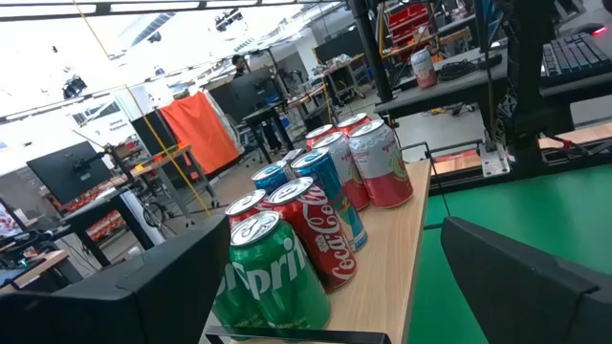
**Check if pixel (x=152, y=149) is closer to camera than pixel (x=472, y=300). Write 1 for yes and 0 for no.**
0

**Check if pixel (x=67, y=257) is closer to camera than pixel (x=228, y=26). Write 1 for yes and 0 for no.**
1

**Check if pixel (x=94, y=296) is closer to camera than pixel (x=121, y=105). Write 1 for yes and 0 for no.**
1

**How far away does pixel (x=84, y=68) sit from the point where this was shot? Give it in m. Tell me briefly.**
In camera coordinates, pixel (x=84, y=68) has a depth of 4.46 metres.

**Find the real distance, not the image one, between pixel (x=152, y=149) and pixel (x=121, y=105). Give it in m. Tell me briefly.**
The straight-line distance between pixel (x=152, y=149) and pixel (x=121, y=105) is 1.03 metres.

**how far is pixel (x=228, y=26) from pixel (x=84, y=68) in real life
Give it in m. Tell me briefly.**
Straight-line distance, pixel (x=84, y=68) to pixel (x=228, y=26): 2.22 metres.

